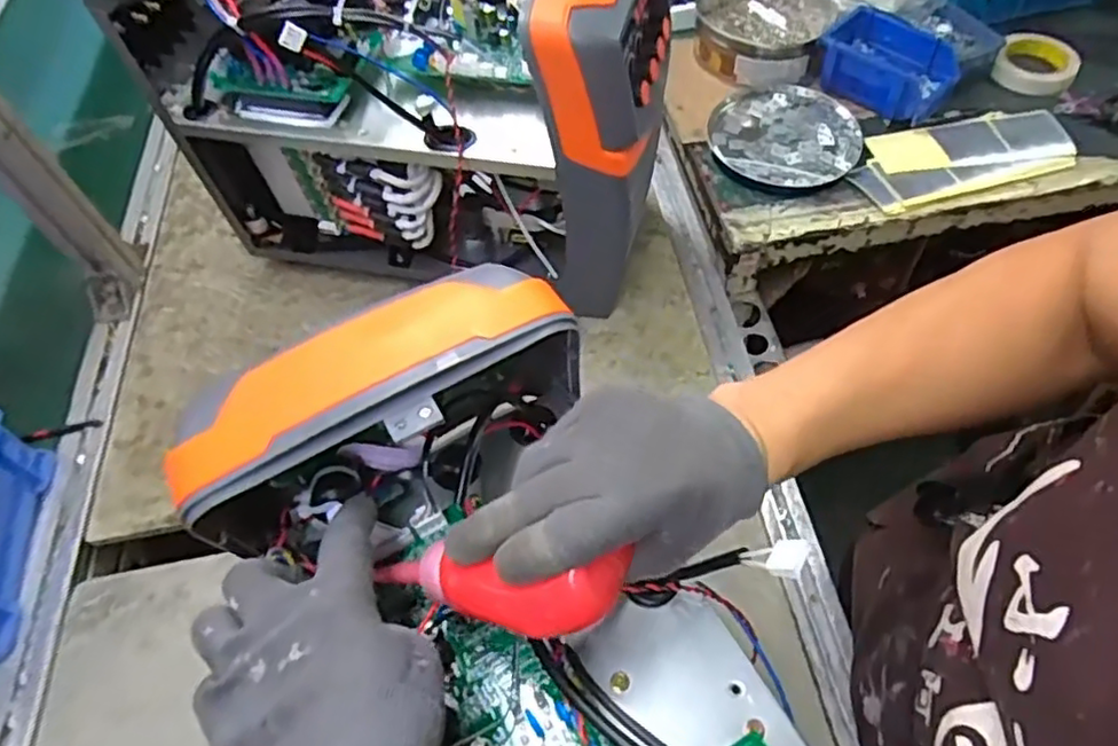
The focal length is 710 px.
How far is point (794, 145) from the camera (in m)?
0.892
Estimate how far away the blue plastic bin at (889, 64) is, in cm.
94.1
